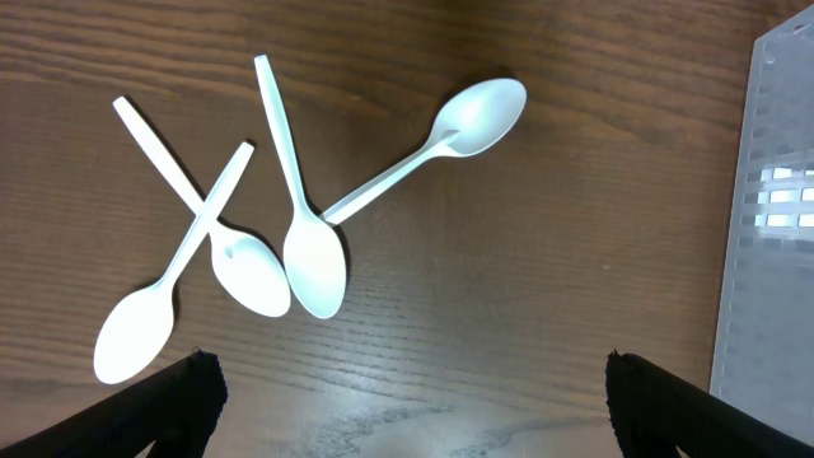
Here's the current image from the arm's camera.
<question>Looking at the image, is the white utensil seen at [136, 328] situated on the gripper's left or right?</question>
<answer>Left</answer>
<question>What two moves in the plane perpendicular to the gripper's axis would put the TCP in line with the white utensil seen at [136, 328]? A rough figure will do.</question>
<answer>Left: 0.17 m; down: 0.10 m</answer>
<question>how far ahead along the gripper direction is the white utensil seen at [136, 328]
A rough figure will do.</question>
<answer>0.13 m</answer>
